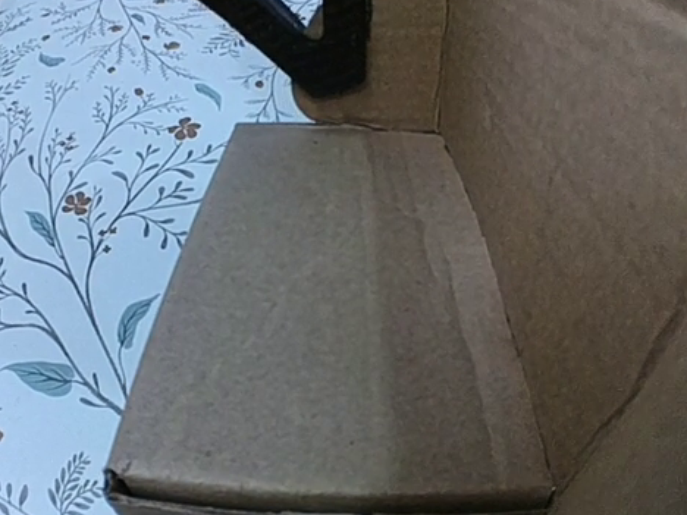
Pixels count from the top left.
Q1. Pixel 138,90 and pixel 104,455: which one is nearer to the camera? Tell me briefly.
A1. Pixel 104,455 sits closer.

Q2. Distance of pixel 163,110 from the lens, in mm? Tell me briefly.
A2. About 279 millimetres.

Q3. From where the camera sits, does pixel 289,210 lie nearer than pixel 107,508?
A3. Yes.

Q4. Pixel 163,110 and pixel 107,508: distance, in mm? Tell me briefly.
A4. roughly 221 millimetres

